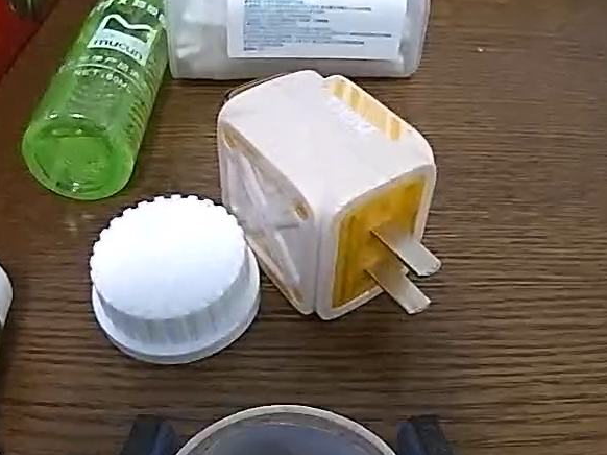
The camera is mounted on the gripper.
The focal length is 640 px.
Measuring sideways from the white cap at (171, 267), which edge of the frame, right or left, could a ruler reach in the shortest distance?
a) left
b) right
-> a)
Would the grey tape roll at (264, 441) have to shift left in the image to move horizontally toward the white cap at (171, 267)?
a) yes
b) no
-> a)
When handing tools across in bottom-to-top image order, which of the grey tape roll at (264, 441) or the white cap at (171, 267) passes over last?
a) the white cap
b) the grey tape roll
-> a)
